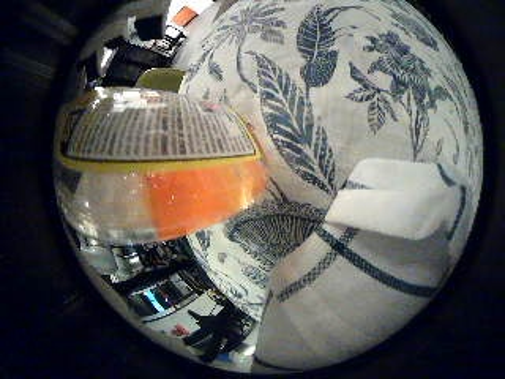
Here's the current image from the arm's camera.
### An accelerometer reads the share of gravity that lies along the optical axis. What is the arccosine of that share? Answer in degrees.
35

